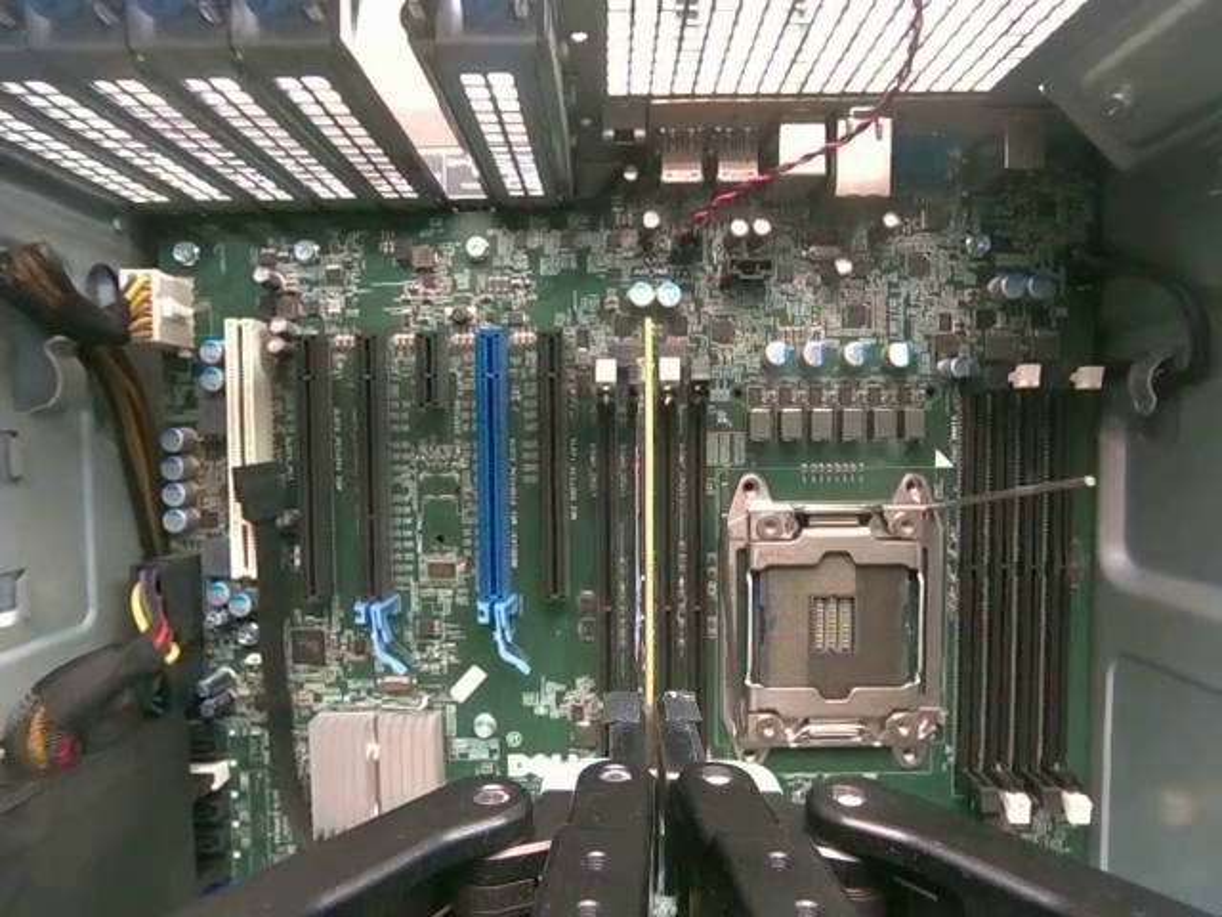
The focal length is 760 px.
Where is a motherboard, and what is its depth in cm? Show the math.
Location: (613, 447)
Endpoints: (166, 526), (1090, 499)
Span in pixels = √((1090 − 166)² + (526 − 499)²) = 924 px
Physical span ≈ 31.8 cm
Depth = focal length × physical span ÷ span in pixels = 760 × 31.8 ÷ 924 = 26.2 cm
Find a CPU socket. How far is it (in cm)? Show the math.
Location: (833, 587)
Endpoints: (832, 503), (832, 746)
Span in pixels = 746 − 503 = 243 px
Physical span ≈ 8.4 cm
Depth = focal length × physical span ÷ span in pixels = 760 × 8.4 ÷ 243 = 26.3 cm
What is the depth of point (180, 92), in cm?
16.7
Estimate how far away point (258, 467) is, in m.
0.241
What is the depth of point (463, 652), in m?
0.262
